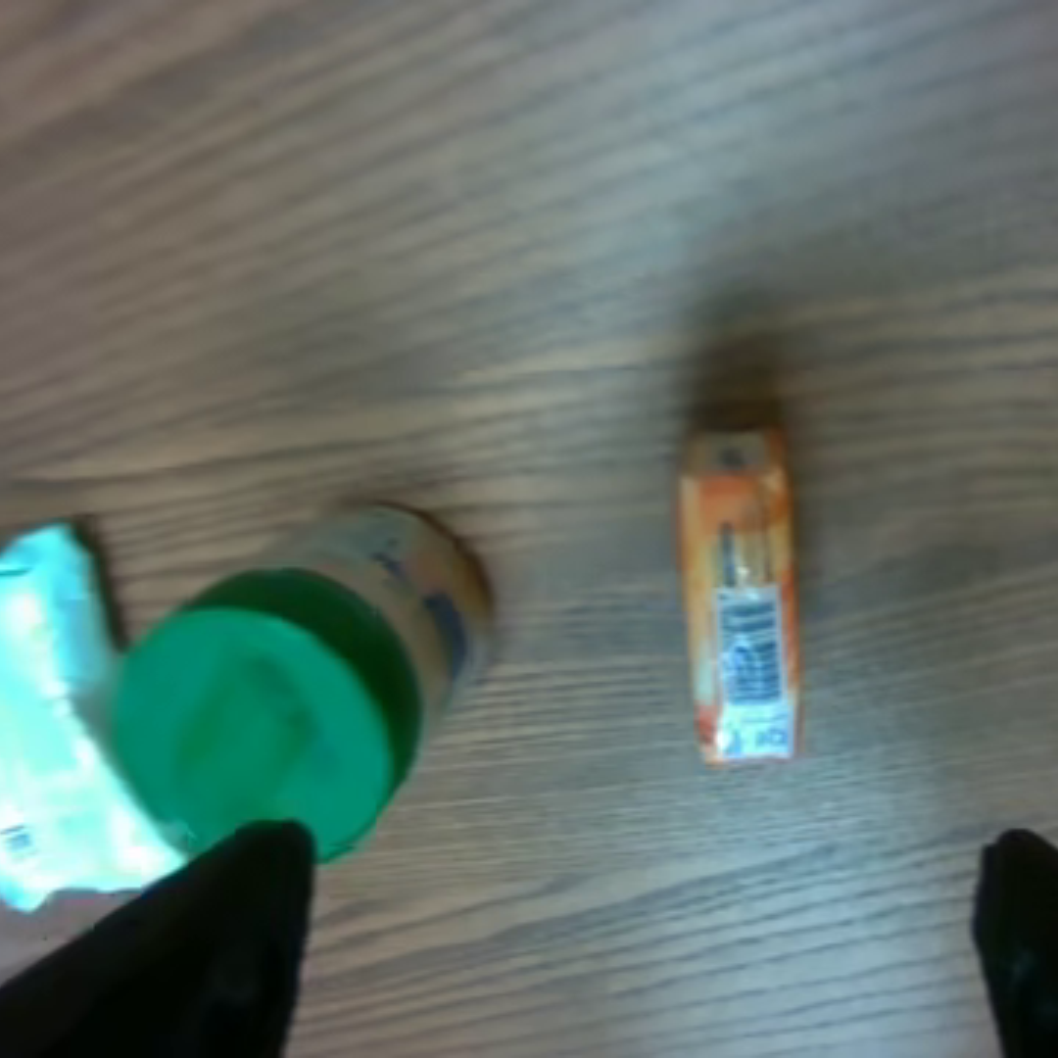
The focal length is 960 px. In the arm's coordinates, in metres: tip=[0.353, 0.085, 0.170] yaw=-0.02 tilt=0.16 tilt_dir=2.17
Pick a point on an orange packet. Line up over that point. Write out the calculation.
Orange packet: pixel (733, 483)
Going straight down, the gripper lands at: (703, 520)
Offset right in the picture: about 0.006 m
Offset up in the picture: about 0.008 m
Picture right, in the arm's axes = (cos(yaw), sin(yaw)) = (cos(-0.02), sin(-0.02)) = (1.000, -0.020)
Picture up, in the arm's axes = (-sin(yaw), cos(yaw)) = (0.020, 1.000)
Move = offset right * picture right + offset up * picture up = 0.006 * (1.000, -0.020) + 0.008 * (0.020, 1.000) = (0.006, 0.008) m
New position = tip + move = (0.353, 0.085) + (0.006, 0.008) = (0.359, 0.093) m
Distance to move = sqrt(0.006^2 + 0.008^2) = 0.010 m
Lined up before the move (within 0.02 m)? 0.010 < 0.02, so yes
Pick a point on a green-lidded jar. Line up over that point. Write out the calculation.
Green-lidded jar: pixel (289, 689)
Going straight down, the gripper lands at: (703, 520)
Offset right in the picture: about -0.086 m
Offset up in the picture: about -0.032 m
Picture right, in the arm's axes = (cos(yaw), sin(yaw)) = (cos(-0.02), sin(-0.02)) = (1.000, -0.020)
Picture up, in the arm's axes = (-sin(yaw), cos(yaw)) = (0.020, 1.000)
Move = offset right * picture right + offset up * picture up = -0.086 * (1.000, -0.020) + (-0.032) * (0.020, 1.000) = (-0.087, -0.030) m
New position = tip + move = (0.353, 0.085) + (-0.087, -0.030) = (0.266, 0.055) m
Distance to move = sqrt((-0.087)^2 + (-0.030)^2) = 0.092 m
Lined up before the move (within 0.02 m)? 0.092 >= 0.02, so no
